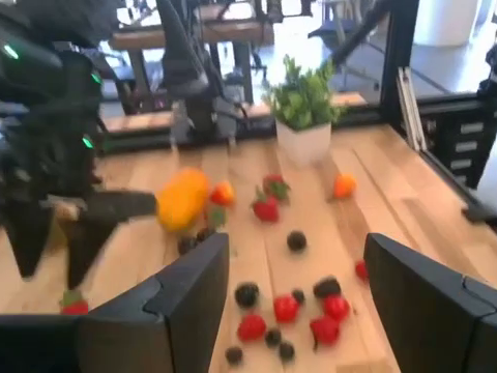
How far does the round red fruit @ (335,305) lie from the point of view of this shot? 30.8 cm
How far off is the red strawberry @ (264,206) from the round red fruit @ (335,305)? 16.4 cm
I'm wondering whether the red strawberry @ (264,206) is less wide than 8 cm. yes
